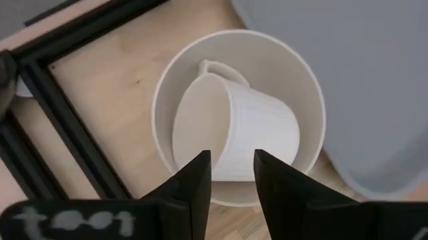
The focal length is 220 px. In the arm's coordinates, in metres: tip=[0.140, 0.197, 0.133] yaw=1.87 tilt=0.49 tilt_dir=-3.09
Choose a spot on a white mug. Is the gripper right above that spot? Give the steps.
White mug: pixel (238, 136)
Where the gripper would land: (222, 157)
Error right in the picture ≈ 0.012 m
Error up in the picture ≈ 0.015 m
Picture right, in the arm's axes = (cos(yaw), sin(yaw)) = (cos(1.87), sin(1.87)) = (-0.295, 0.956)
Picture up, in the arm's axes = (-sin(yaw), cos(yaw)) = (-0.956, -0.295)
Move = error right × picture right + error up × picture up = 0.012 × (-0.295, 0.956) + 0.015 × (-0.956, -0.295) = (-0.018, 0.007) m
Goal = tip + move = (0.140, 0.197) + (-0.018, 0.007) = (0.122, 0.204) m
Distance to move = √((-0.018)² + 0.007²) = 0.019 m
Lined up (within 0.02 m)? 0.019 < 0.02, so yes
